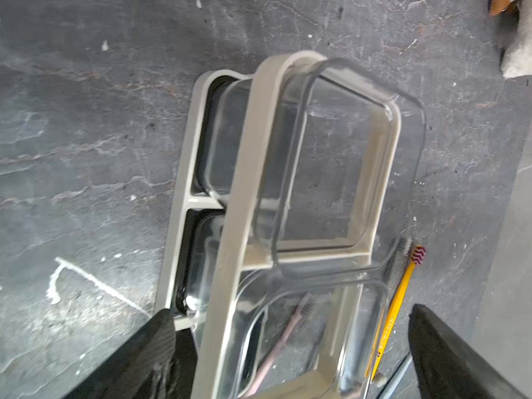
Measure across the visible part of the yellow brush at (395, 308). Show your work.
Actual span: about 15.4 cm
Edges: (376, 356), (421, 246)
Span in pixels = sqrt((421 - 376)^2 + (356 - 246)^2) = 119 px
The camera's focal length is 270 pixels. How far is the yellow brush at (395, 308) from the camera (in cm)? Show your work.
Depth = focal length * actual span / span in pixels = 270 * 15.4 / 119 = 34.9 cm
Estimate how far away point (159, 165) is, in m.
0.169
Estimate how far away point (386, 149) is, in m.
0.144
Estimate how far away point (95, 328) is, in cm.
16.5
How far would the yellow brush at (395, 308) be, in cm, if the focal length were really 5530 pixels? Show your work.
Depth = focal length * actual span / span in pixels = 5530 * 15.4 / 119 = 715.6 cm
